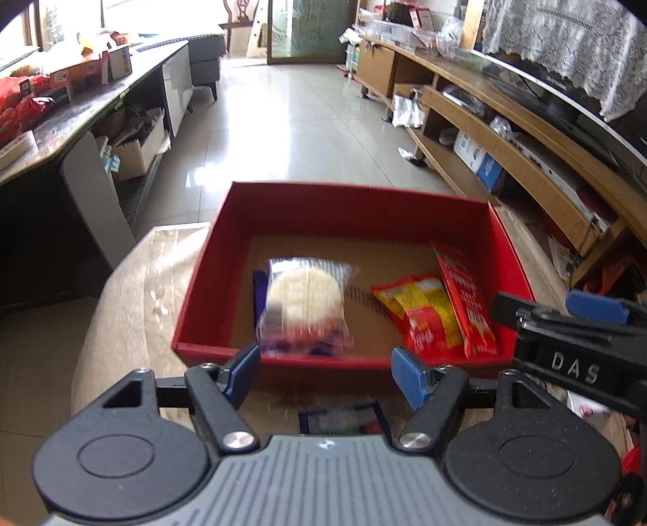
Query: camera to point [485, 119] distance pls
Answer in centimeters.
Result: Its depth is about 61.1cm.
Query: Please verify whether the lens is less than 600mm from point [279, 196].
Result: Yes
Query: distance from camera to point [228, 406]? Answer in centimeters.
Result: Looks like 7.4cm.
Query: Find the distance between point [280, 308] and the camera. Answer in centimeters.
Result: Close to 20.7cm.
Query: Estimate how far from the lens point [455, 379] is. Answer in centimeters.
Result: The camera is 9.0cm from point [455, 379].
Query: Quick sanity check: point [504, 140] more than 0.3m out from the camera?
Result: Yes
